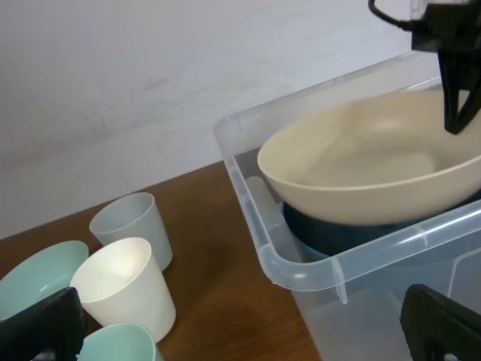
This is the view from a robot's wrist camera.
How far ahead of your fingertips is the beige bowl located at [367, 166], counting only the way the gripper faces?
approx. 231 mm
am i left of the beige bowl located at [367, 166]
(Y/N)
Y
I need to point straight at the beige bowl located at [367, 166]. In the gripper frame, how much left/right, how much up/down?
right 118 mm, then down 54 mm
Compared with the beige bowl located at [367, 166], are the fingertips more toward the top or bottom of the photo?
bottom
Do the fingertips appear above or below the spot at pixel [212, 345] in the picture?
above
